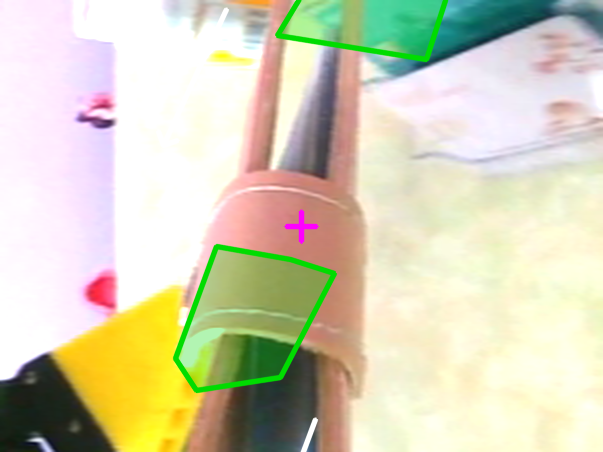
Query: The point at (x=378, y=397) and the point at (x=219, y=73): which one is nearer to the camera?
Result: the point at (x=378, y=397)
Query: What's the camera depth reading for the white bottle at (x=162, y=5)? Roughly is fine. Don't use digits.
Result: forty centimetres
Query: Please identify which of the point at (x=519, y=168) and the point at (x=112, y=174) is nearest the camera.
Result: the point at (x=519, y=168)
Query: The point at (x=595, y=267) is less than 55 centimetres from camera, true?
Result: yes
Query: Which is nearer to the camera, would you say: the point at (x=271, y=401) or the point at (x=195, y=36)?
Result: the point at (x=271, y=401)
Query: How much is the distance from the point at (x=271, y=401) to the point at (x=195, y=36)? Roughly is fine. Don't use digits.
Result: thirty-four centimetres
